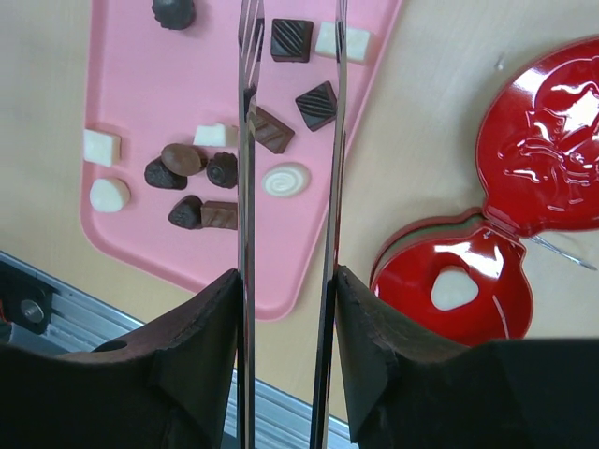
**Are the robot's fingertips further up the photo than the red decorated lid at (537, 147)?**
no

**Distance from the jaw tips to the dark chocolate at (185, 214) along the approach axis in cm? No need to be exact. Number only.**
12

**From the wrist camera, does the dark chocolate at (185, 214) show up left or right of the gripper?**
left

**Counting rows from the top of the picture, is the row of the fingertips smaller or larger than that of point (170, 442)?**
smaller

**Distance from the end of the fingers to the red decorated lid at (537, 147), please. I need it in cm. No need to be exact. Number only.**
18

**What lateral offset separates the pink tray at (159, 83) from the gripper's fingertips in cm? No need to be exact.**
left by 10

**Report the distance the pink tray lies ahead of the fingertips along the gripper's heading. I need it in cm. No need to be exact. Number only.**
19

